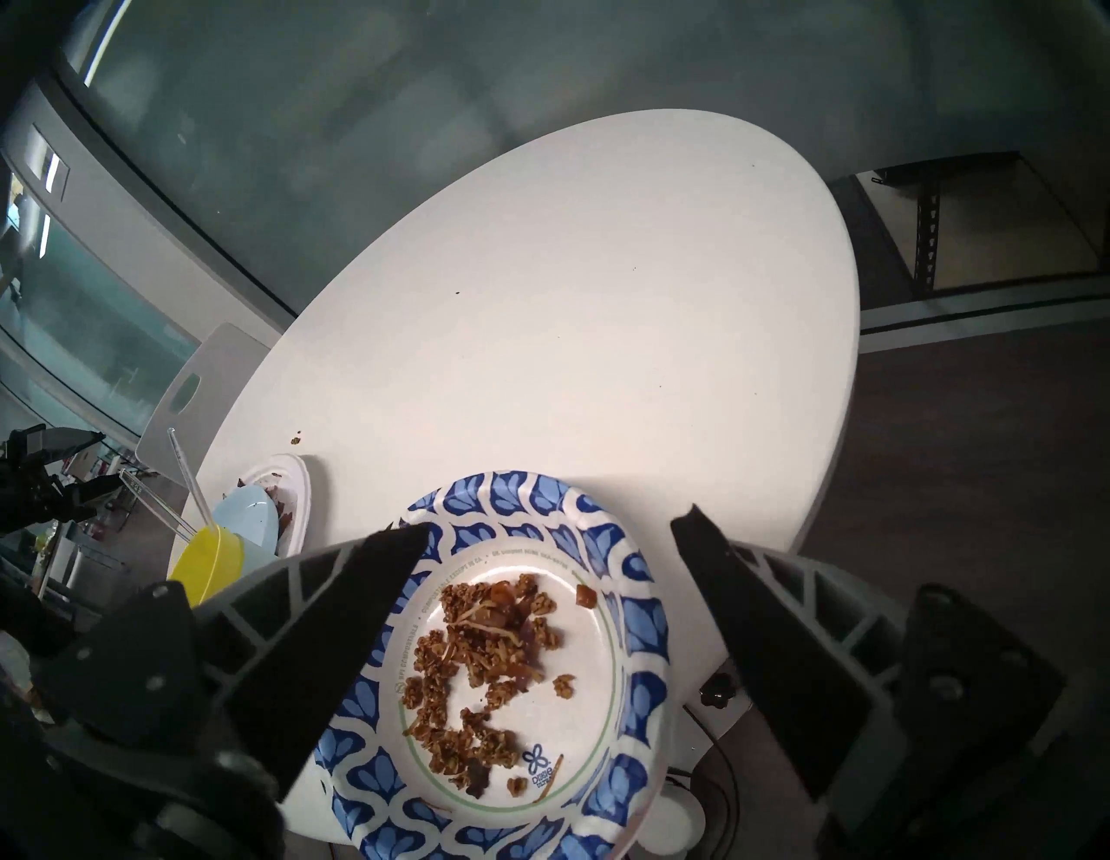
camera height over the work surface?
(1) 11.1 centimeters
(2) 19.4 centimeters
2
